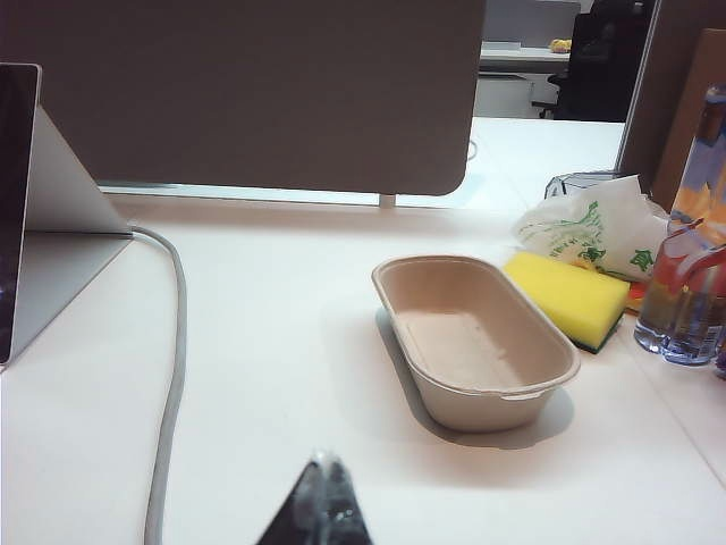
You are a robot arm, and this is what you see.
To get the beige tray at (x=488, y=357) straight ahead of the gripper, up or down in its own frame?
down

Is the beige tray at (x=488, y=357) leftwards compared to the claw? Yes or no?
no

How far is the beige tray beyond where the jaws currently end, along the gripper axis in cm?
24.8

